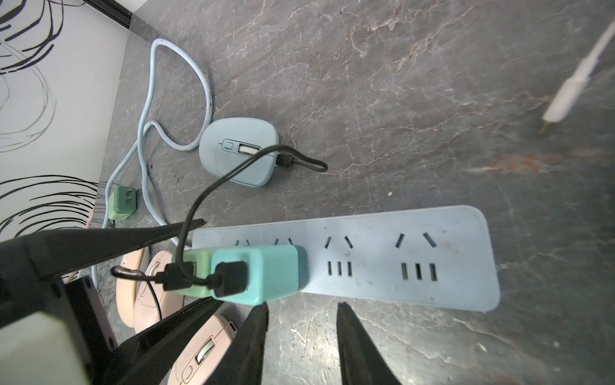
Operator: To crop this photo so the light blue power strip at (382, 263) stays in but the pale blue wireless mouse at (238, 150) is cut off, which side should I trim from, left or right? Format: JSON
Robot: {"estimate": "left"}
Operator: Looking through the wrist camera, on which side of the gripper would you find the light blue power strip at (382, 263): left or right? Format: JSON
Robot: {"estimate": "right"}
